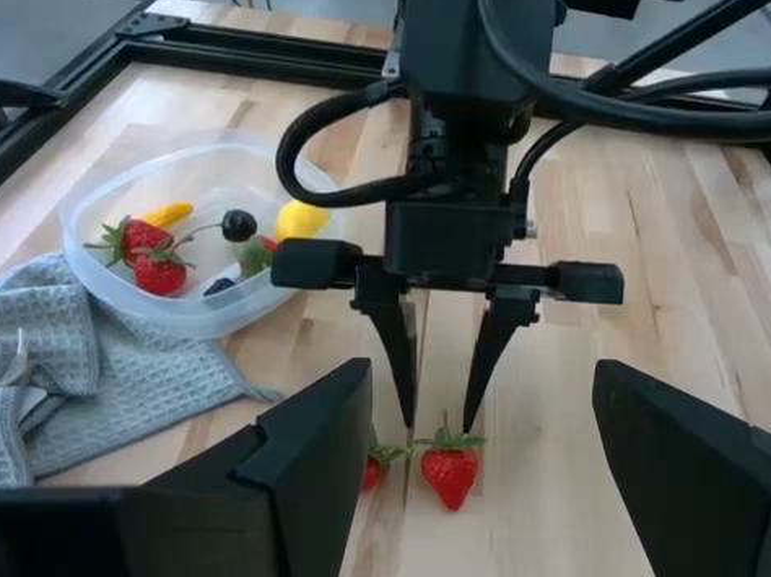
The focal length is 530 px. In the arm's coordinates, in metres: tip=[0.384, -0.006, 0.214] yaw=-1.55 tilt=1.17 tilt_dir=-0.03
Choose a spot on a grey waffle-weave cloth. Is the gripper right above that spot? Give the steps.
Grey waffle-weave cloth: at (60, 374)
Going straight down, the gripper lands: below the image
Offset right in the image ≈ -0.217 m
Offset up in the image ≈ 0.129 m
Image right, in the arm's axes = (cos(yaw), sin(yaw)) = (cos(-1.55), sin(-1.55)) = (0.021, -1.000)
Image up, in the arm's axes = (-sin(yaw), cos(yaw)) = (1.000, 0.021)
Move = offset right × image right + offset up × image up = -0.217 × (0.021, -1.000) + 0.129 × (1.000, 0.021) = (0.124, 0.220) m
New position = tip + move = (0.384, -0.006) + (0.124, 0.220) = (0.508, 0.214) m
Distance to move = √(0.124² + 0.220²) = 0.253 m
Lined up (within 0.02 m)? 0.253 ≥ 0.02, so no
